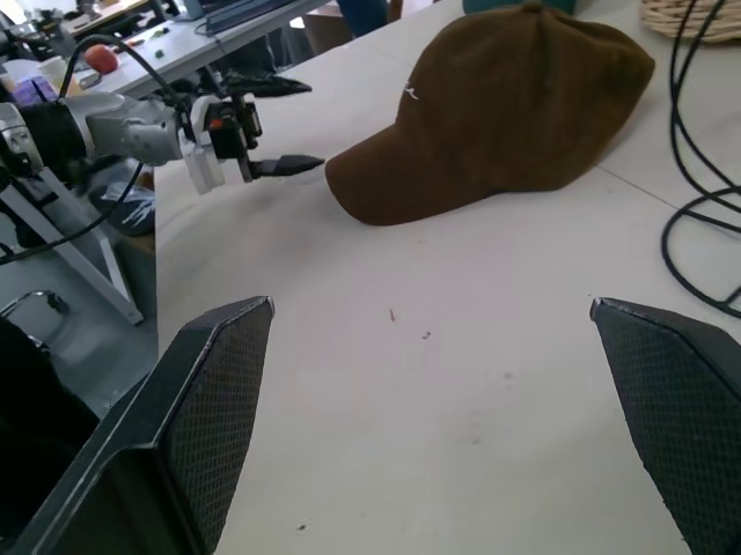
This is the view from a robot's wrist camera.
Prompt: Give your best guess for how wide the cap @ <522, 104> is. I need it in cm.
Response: 21.7

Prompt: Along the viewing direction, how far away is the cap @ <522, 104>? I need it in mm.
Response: 362

